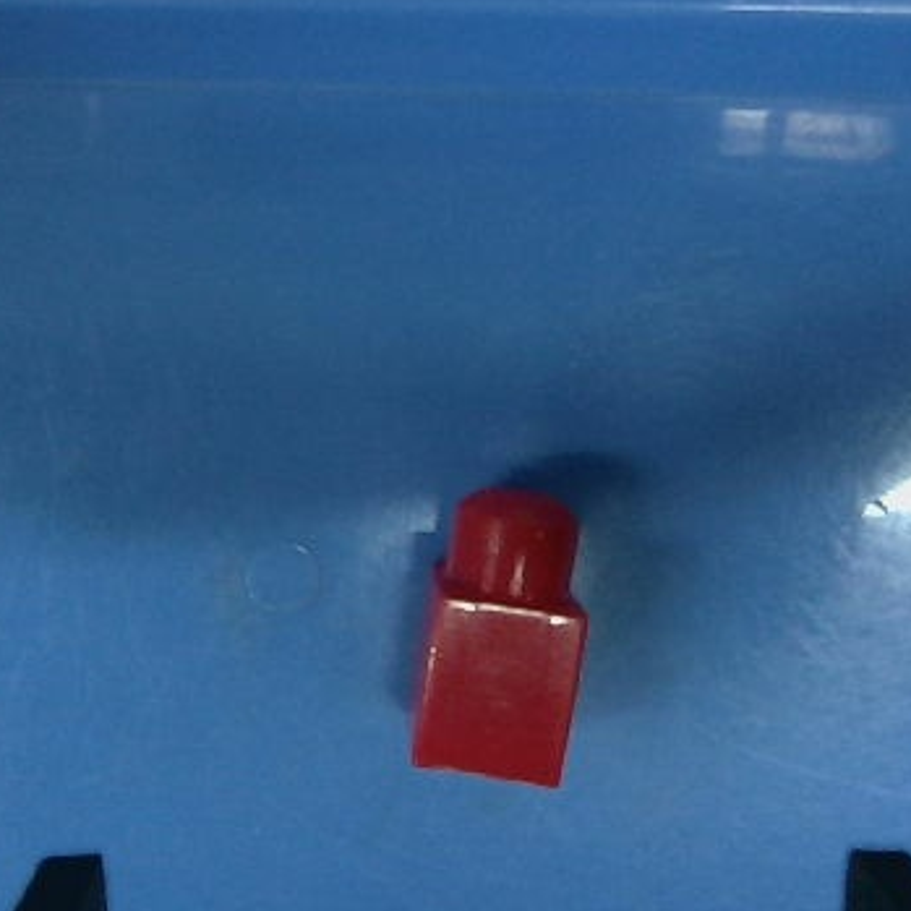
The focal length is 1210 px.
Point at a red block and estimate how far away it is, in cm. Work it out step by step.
Position in the image: (505, 619)
Opposite edges: (484, 773), (527, 495)
Span in the image = sqrt((527 - 484)**2 + (773 - 495)**2) = 281 px
Actual span ~ 5.8 cm
Distance from the camera = focal length * actual span / span in the image = 1210 * 5.8 / 281 = 25.0 cm
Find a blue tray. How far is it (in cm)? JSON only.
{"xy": [77, 301], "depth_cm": 26.5}
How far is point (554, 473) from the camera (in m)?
0.270
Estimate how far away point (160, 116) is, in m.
0.260
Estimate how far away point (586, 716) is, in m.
0.277
